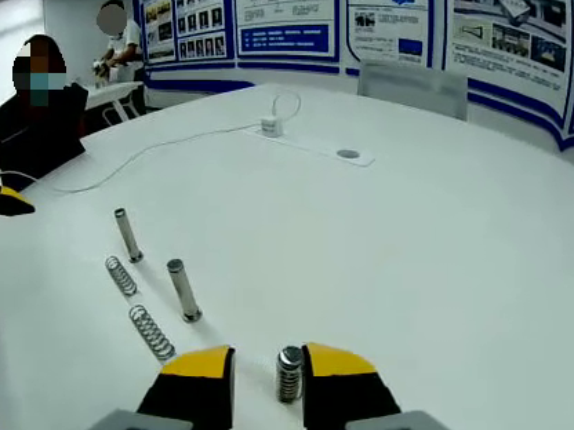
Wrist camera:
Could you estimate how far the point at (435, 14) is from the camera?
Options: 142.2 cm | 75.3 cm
142.2 cm
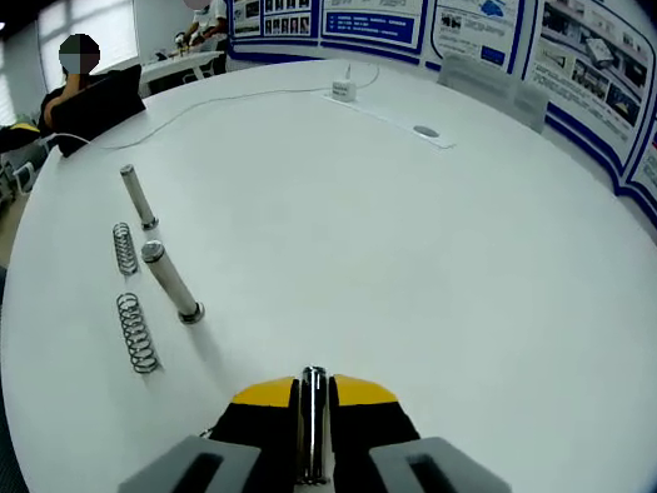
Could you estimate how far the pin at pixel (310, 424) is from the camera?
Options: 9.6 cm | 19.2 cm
9.6 cm
